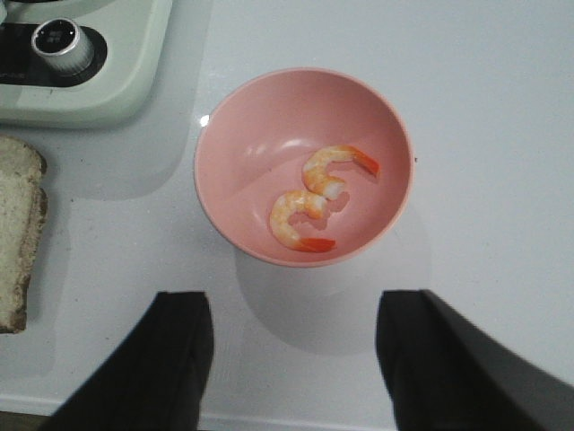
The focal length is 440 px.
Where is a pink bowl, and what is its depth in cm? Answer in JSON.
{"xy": [290, 112], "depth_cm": 32.0}
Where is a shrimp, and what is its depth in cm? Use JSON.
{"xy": [298, 201], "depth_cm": 31.4}
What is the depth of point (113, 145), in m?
0.355
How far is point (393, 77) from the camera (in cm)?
36.8
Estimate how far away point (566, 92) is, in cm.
35.5
